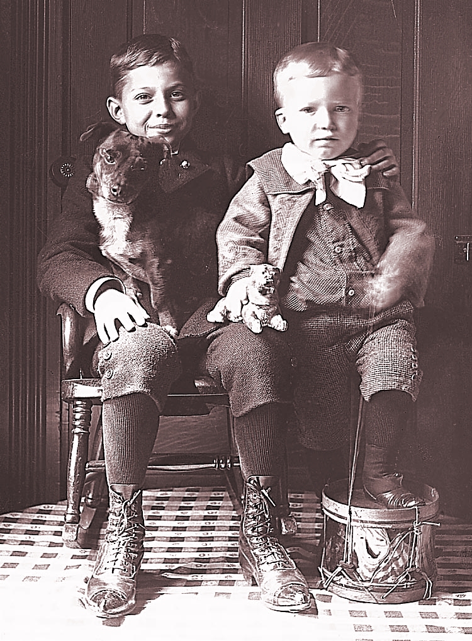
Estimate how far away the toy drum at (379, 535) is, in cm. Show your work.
Opposite edges: (346, 481), (346, 599)
Real size ≈ 20.8 cm
Apparent size = 599 - 481 = 118 px
Focal length ≈ 770 px
Distance from the camera = focal length · real size / apparent size = 770 · 20.8 / 118 = 135.7 cm
